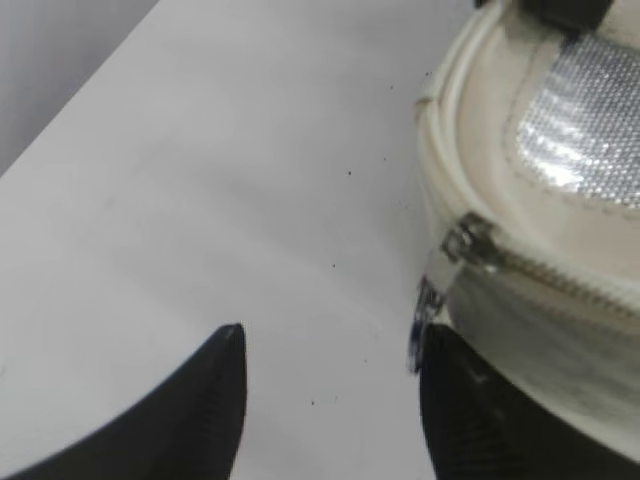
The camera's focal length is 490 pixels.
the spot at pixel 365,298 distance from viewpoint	22.8cm
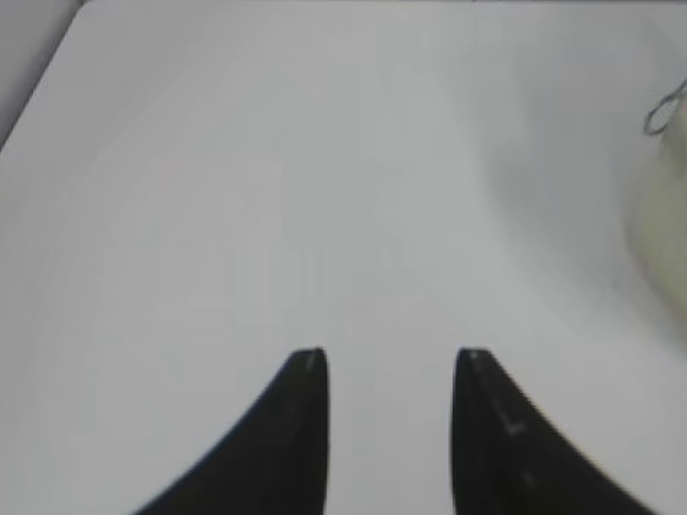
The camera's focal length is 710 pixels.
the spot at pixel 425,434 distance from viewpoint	38.5cm
